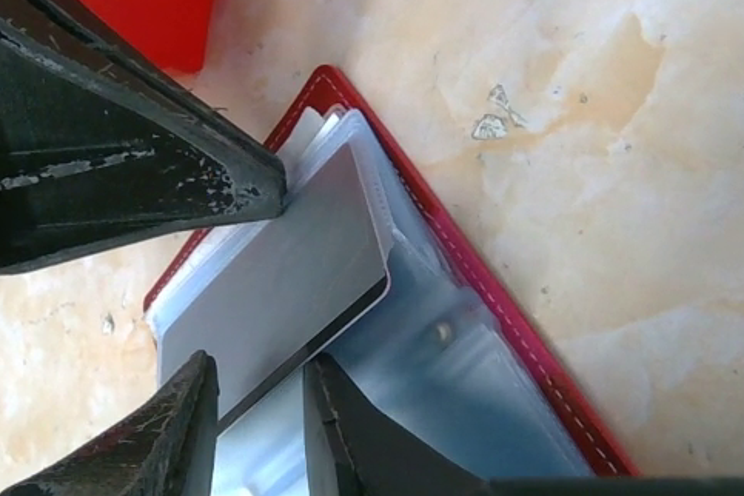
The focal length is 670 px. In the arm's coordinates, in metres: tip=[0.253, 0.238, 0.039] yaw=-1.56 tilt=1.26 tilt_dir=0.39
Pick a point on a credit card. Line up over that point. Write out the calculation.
Credit card: pixel (290, 274)
Spot straight below the gripper: (291, 364)
Error right in the picture ≈ -0.006 m
Error up in the picture ≈ 0.023 m
Picture right, in the arm's axes = (cos(yaw), sin(yaw)) = (cos(-1.56), sin(-1.56)) = (0.011, -1.000)
Picture up, in the arm's axes = (-sin(yaw), cos(yaw)) = (1.000, 0.011)
Move = error right × picture right + error up × picture up = -0.006 × (0.011, -1.000) + 0.023 × (1.000, 0.011) = (0.023, 0.006) m
Target = tip + move = (0.253, 0.238) + (0.023, 0.006) = (0.276, 0.244) m
Distance to move = √(0.023² + 0.006²) = 0.024 m
Already lined up (within 0.02 m)? 0.024 ≥ 0.02, so no
